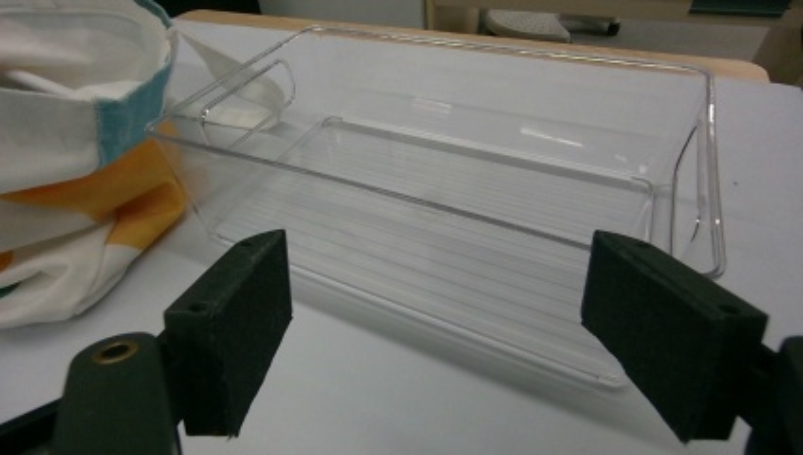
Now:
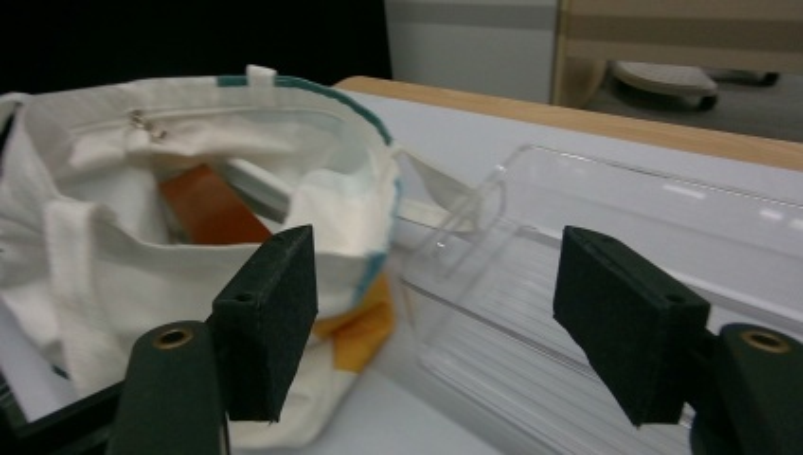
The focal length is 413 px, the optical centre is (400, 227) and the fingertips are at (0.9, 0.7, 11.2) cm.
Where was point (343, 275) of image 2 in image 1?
[73, 124]
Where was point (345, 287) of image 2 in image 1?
[85, 142]
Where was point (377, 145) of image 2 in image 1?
[162, 35]
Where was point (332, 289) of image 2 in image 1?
[71, 146]
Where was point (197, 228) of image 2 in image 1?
out of view
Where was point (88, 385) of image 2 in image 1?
out of view
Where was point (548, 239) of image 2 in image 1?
[358, 128]
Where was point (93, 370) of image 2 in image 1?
out of view
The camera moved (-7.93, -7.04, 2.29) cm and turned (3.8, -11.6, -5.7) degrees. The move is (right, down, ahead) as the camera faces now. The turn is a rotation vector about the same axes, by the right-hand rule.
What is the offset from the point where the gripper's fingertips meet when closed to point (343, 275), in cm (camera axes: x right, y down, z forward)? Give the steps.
Match in image 1: (73, 124)
Lens distortion: small
Without the rotation = (73, 124) rotated by (-3.8, 11.6, 5.7) degrees = (204, 139)
Disparity in x = 204 - 343 = -139 px
Pixels from centre = 204 - 400 = -196 px
Depth = (focal length * move right - pixels from centre * move ahead) / disparity = (413 * (-7.93) - (-196) * 2.29) / (-139) = (-3275.09 - (-448.84)) / (-139) = -2826.25 / (-139) = 20.3 cm
Right of the camera = (x - centre x) * depth / focal length = (343 - 400) * 20.3 / 413 = -2.8 cm
Down from the camera = (y - centre y) * depth / focal length = (275 - 227) * 20.3 / 413 = 2.4 cm
Offset = (right, down, depth) - fingertips = (-2.8, 2.4, 20.3) - (0.9, 0.7, 11.2) = (-3.7, 1.7, 9.1) cm
If I closed now, would that point be between the fingertips? no
